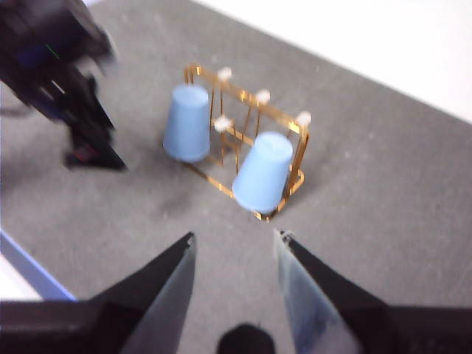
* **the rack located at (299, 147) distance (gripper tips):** 38.9 cm.
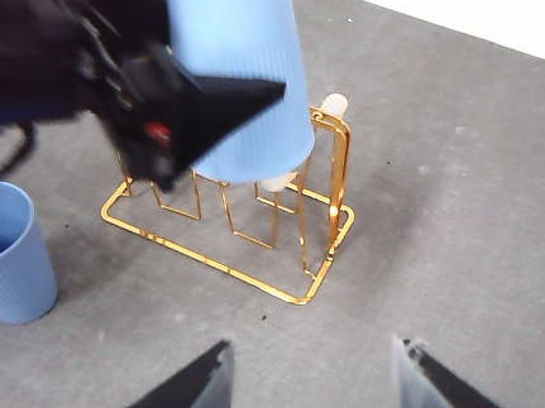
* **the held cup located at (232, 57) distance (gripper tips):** 20.7 cm.
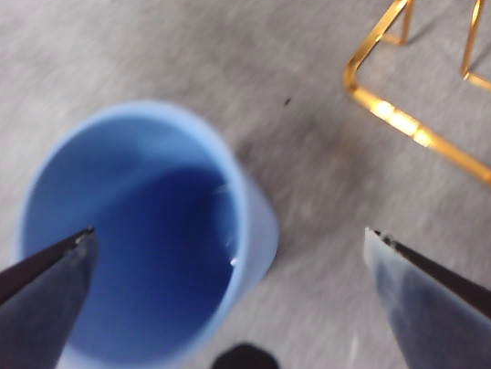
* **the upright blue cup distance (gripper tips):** 7.4 cm.
